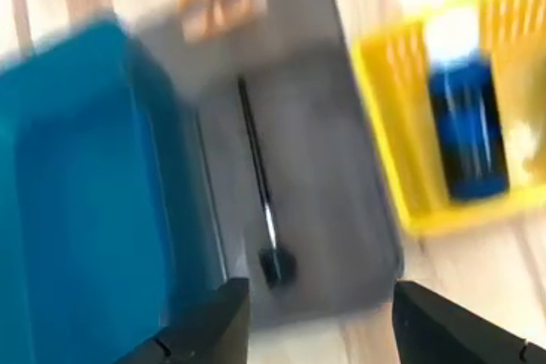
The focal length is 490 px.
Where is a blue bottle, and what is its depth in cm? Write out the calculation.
Pixel: (461, 72)
Edge pixels: (432, 110), (495, 99)
Size in pixels = sqrt((495 - 432)^2 + (110 - 99)^2) = 64 px
Physical size ≈ 3.2 cm
Depth = focal length * physical size / size in pixels = 490 * 3.2 / 64 = 24.5 cm
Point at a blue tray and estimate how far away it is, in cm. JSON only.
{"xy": [75, 265], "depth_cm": 39.5}
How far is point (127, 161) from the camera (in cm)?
38.9
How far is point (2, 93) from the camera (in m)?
0.386
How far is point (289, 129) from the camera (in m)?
0.342
